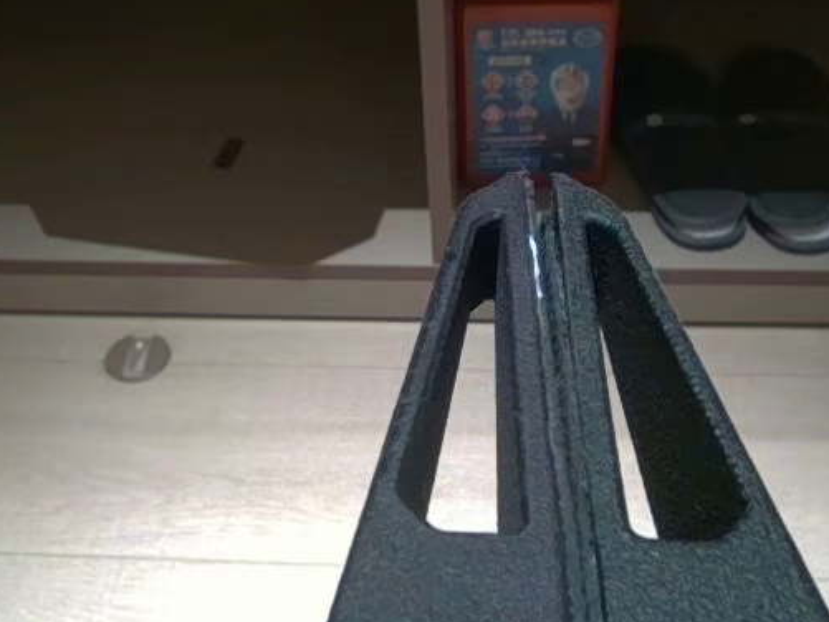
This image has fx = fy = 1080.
the slipper located at (x=672, y=124) - width - 0.096 m
camera-to-slipper located at (x=672, y=124) distance - 1.017 m
